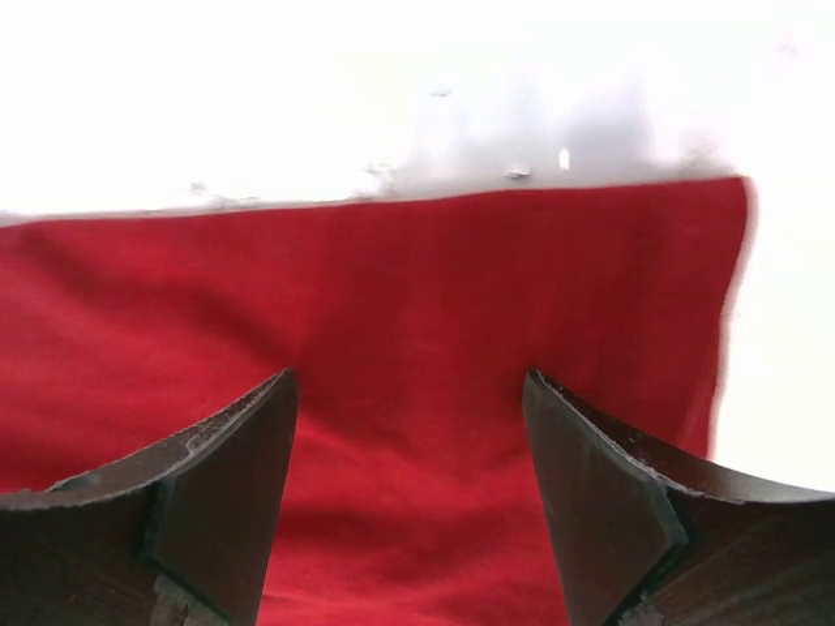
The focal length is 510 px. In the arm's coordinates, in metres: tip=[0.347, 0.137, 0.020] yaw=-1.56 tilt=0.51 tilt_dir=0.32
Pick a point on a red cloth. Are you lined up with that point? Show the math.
Red cloth: pixel (410, 312)
Going straight down, the gripper lands at: (410, 380)
Error right in the image ≈ 0.000 m
Error up in the image ≈ 0.021 m
Image right, in the arm's axes = (cos(yaw), sin(yaw)) = (cos(-1.56), sin(-1.56)) = (0.011, -1.000)
Image up, in the arm's axes = (-sin(yaw), cos(yaw)) = (1.000, 0.011)
Move = error right × image right + error up × image up = 0.000 × (0.011, -1.000) + 0.021 × (1.000, 0.011) = (0.021, 0.000) m
New position = tip + move = (0.347, 0.137) + (0.021, 0.000) = (0.368, 0.137) m
Length of the move = √(0.021² + 0.000²) = 0.021 m
Lined up (within 0.02 m)? 0.021 ≥ 0.02, so no
